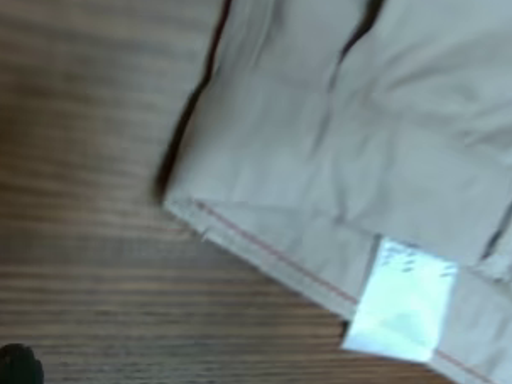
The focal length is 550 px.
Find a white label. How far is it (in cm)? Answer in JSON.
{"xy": [394, 330], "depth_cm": 20.5}
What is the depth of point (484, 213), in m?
0.217
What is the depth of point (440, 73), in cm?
20.5
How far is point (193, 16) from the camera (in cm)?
17.0
